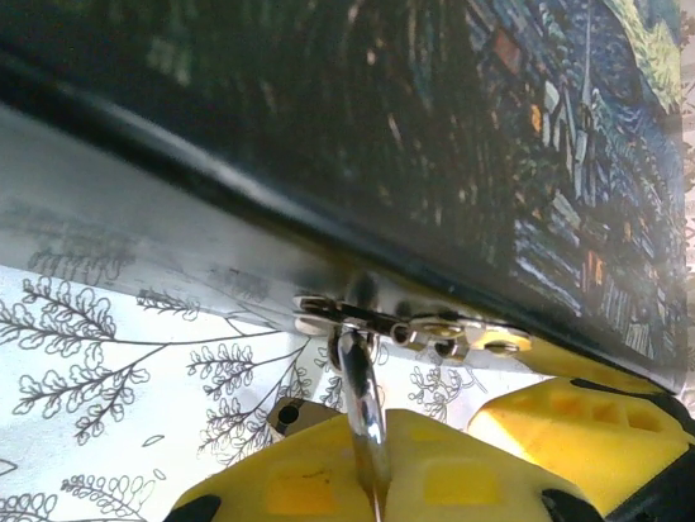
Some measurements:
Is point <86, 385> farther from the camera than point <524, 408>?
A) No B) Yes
A) No

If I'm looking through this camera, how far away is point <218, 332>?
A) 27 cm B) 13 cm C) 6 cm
B) 13 cm

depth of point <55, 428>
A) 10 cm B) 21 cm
A) 10 cm

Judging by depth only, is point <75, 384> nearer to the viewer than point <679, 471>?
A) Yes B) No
A) Yes

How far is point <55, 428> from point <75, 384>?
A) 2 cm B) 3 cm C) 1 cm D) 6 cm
C) 1 cm

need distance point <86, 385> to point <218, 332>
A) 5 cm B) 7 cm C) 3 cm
C) 3 cm

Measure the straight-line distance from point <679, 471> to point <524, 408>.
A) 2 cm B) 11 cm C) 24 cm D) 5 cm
D) 5 cm

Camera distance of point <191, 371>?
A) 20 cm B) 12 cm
B) 12 cm

